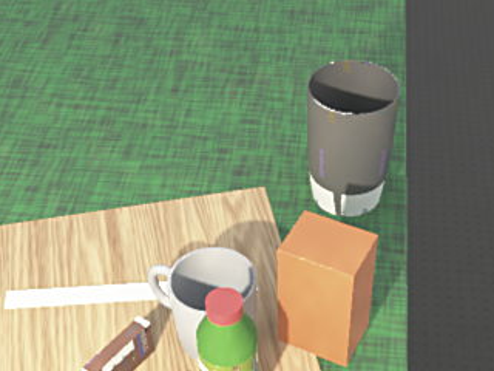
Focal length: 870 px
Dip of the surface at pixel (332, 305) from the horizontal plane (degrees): 90
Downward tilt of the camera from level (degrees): 42
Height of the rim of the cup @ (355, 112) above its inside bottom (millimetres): 141
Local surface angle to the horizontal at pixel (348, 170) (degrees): 87
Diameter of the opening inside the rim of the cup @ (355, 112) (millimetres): 92
